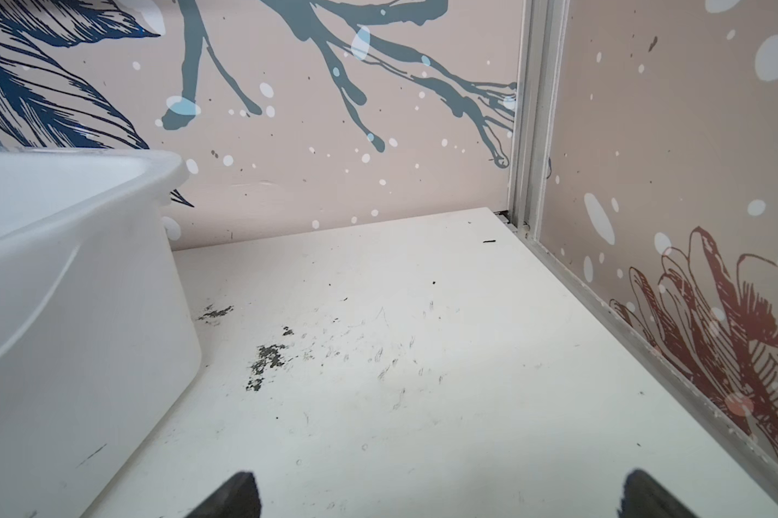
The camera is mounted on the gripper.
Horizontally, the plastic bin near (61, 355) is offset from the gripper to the left.
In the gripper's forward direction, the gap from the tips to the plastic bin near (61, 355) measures 7 centimeters.
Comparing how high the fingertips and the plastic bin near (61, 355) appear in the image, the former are lower.
